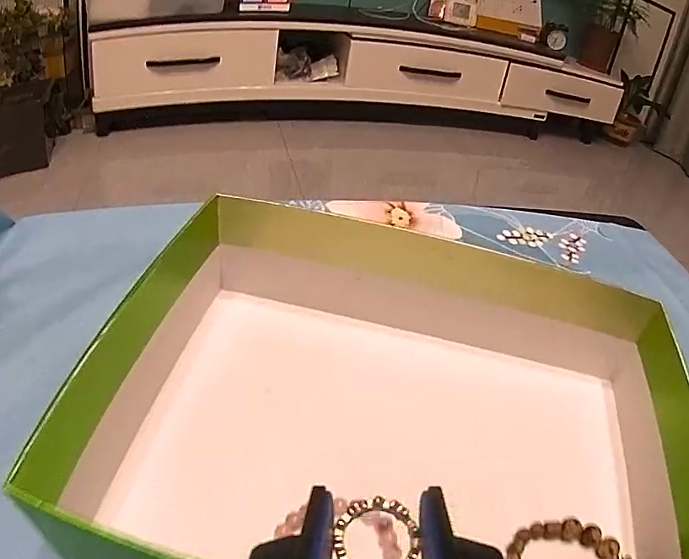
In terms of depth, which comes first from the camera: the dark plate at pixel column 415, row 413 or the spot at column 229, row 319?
Not found.
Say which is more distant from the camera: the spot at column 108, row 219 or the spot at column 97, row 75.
spot at column 97, row 75
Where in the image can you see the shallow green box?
column 670, row 375
